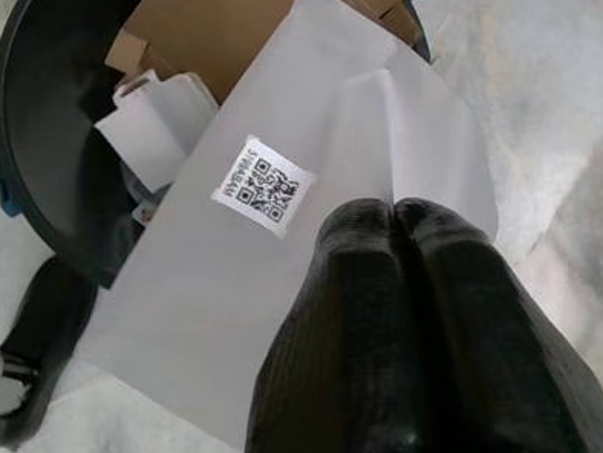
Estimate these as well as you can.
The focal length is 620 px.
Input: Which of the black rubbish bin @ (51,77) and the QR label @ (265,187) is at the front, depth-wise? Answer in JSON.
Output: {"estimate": "QR label"}
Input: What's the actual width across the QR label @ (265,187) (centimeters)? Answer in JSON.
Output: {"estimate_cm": 1.7}
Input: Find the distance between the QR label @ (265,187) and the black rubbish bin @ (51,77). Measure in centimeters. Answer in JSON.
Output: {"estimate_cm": 36.7}
